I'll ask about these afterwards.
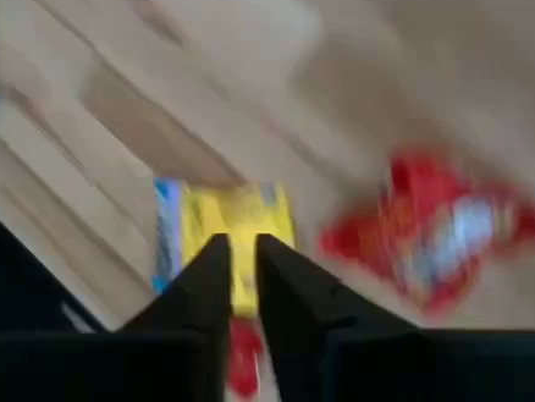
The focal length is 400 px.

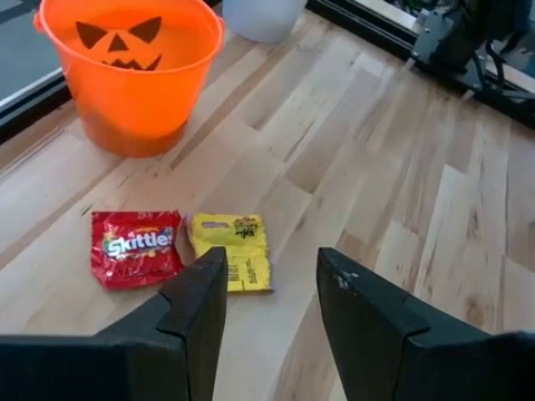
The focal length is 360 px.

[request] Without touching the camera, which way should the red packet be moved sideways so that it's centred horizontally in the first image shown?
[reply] left
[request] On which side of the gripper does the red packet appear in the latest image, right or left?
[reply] left
